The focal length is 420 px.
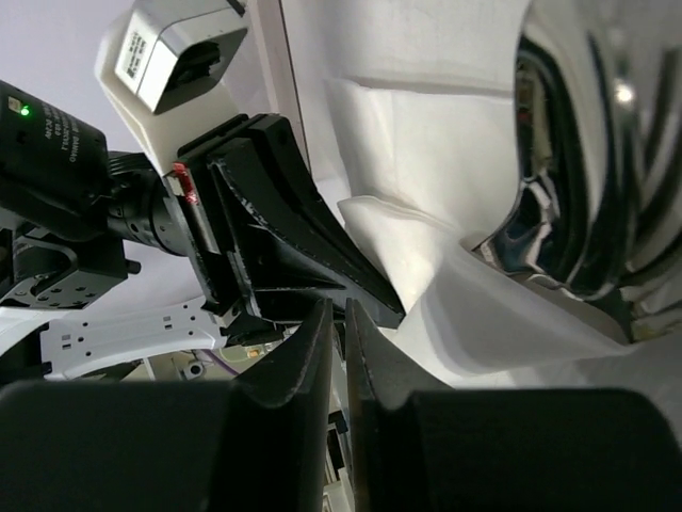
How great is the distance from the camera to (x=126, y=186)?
23.2 cm

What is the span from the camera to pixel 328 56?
23.9 centimetres

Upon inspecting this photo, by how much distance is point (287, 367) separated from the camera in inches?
3.47

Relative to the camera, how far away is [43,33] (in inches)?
21.65

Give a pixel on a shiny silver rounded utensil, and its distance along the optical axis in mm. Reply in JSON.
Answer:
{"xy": [581, 181], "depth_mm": 74}

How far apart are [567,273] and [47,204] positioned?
0.238 meters

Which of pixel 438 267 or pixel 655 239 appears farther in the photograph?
pixel 438 267

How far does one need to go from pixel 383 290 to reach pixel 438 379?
14.1 cm

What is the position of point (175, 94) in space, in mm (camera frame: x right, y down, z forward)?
(-73, -73, 180)

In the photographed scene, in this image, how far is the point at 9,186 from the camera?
7.60 inches

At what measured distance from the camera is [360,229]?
0.746 ft

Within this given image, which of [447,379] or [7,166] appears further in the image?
[7,166]

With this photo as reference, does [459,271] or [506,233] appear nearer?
[506,233]

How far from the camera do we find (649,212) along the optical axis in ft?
0.219

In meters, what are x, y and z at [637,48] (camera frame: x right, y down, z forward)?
(0.044, -0.032, 0.062)

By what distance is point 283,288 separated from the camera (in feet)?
0.749

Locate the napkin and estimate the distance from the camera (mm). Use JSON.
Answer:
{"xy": [426, 160], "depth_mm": 151}

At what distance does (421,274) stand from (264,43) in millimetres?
440

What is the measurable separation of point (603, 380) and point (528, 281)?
27mm
